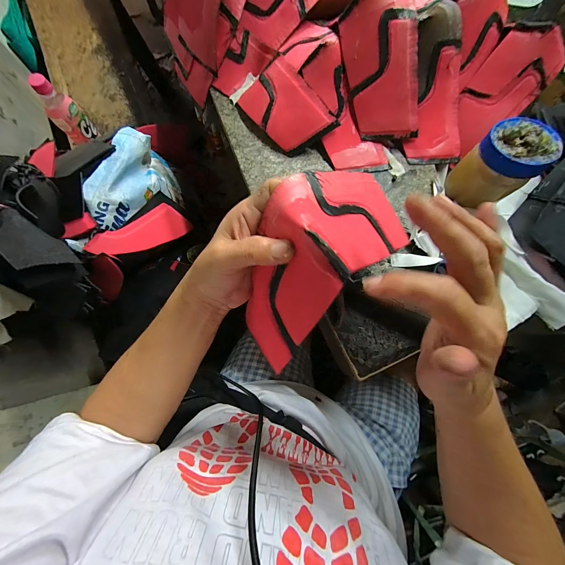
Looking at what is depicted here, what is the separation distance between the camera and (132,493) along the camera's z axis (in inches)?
7.88

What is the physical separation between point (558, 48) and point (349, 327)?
17.03 inches

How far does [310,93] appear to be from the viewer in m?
0.331

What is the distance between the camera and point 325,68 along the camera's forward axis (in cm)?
32.3

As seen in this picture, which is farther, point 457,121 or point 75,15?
point 75,15

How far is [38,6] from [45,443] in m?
1.224

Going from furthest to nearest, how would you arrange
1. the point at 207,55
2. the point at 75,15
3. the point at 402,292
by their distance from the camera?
the point at 75,15, the point at 207,55, the point at 402,292

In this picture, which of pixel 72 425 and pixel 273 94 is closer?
pixel 72 425

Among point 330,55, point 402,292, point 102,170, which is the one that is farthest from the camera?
point 102,170

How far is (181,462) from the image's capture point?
230 mm

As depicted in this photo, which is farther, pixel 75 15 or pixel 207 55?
pixel 75 15

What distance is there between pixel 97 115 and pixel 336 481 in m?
0.971

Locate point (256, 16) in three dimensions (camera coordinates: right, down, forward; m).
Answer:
(-0.036, -0.373, 0.353)

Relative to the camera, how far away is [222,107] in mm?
378

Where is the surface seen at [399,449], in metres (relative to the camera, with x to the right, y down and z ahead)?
(0.212, 0.301, 0.454)

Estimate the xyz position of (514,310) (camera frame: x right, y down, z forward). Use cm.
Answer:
(30.7, 3.7, 33.2)

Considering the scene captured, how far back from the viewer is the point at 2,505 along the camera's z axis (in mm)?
165

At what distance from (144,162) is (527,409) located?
1436mm

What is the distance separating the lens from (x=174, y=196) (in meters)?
0.536

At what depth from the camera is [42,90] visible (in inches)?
18.80

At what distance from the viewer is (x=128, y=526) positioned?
0.579 feet

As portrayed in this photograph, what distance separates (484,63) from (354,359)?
0.428 meters

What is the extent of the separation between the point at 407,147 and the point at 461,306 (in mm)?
320
